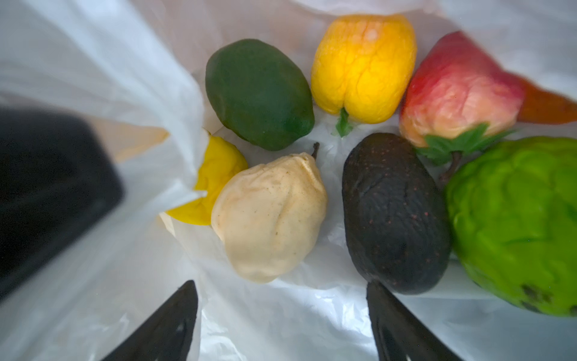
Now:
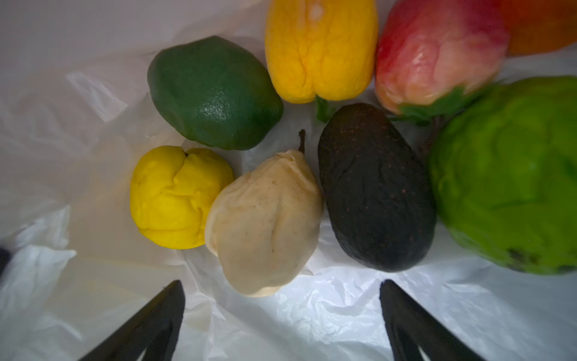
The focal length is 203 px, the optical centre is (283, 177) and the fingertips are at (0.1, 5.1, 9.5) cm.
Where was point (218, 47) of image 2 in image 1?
[274, 56]
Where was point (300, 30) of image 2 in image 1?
[353, 43]
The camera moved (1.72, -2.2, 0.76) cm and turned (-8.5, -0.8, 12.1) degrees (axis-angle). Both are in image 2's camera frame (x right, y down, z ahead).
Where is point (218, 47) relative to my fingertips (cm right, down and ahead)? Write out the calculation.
Same point in image 1: (274, 56)
Lens distortion: small, but non-square pixels can throw off triangulation
Estimated depth ≈ 11.6 cm
Right of the camera ≈ -3.7 cm
Down from the camera ≈ -6.9 cm
Offset = (right, down, depth) - fingertips = (-3.7, -6.9, 11.6) - (0.1, 5.1, 9.5) = (-3.8, -12.0, 2.1) cm
If I closed now, would that point be between the fingertips? no
